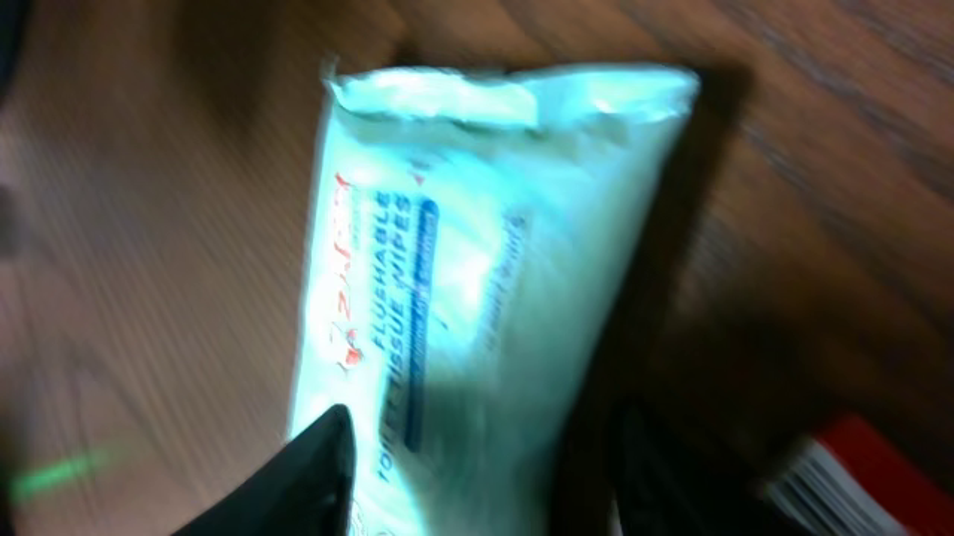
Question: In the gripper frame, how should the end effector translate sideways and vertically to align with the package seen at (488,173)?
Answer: 0.3cm to the right, 5.2cm up

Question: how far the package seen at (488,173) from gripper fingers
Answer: 5.2cm

